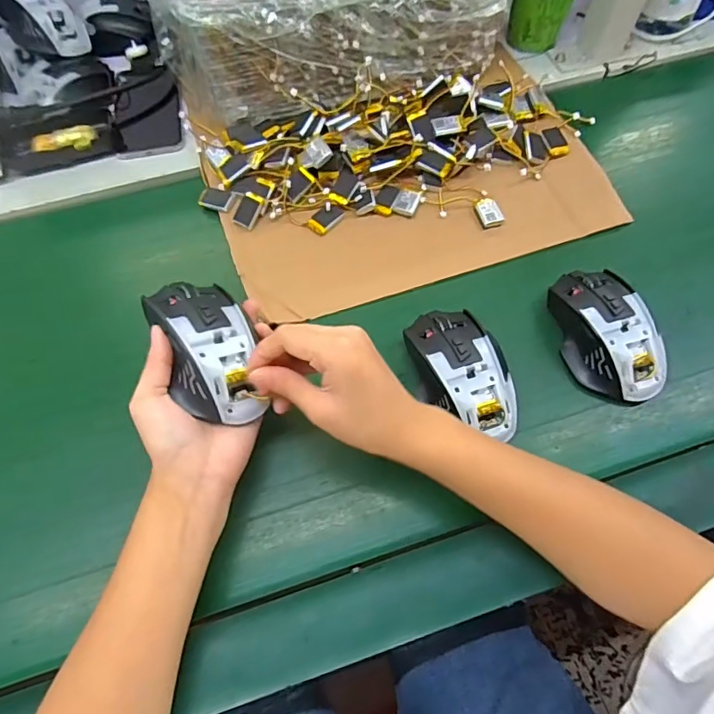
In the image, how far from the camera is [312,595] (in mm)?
326

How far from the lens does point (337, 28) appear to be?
46.1 cm

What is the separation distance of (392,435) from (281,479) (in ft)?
0.391

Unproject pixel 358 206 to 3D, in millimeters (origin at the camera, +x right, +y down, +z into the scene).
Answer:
(1, -142, 482)

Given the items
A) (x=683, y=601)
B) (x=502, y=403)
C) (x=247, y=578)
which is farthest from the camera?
(x=502, y=403)

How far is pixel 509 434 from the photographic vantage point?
1.248ft

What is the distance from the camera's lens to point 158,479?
0.299m

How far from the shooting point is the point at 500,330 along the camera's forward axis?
52.4cm

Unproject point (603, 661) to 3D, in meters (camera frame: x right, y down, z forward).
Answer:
(0.242, 0.302, 0.493)

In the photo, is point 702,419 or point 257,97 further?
point 257,97

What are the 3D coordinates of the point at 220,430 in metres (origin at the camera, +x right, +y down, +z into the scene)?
(-0.090, 0.049, 0.324)

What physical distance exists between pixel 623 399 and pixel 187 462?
326mm

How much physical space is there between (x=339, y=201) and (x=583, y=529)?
1.130 ft

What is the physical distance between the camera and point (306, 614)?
32.3cm

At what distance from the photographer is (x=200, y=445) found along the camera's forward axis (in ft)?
1.005

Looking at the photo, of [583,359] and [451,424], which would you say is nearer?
[451,424]

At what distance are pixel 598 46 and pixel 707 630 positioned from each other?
583mm

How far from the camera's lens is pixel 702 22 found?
603mm

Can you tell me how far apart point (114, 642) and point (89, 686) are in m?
0.022

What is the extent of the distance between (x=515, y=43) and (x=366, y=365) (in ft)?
1.677

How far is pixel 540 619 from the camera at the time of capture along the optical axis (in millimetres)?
537

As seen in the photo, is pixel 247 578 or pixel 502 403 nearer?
pixel 247 578

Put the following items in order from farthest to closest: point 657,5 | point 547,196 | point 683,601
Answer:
1. point 657,5
2. point 547,196
3. point 683,601
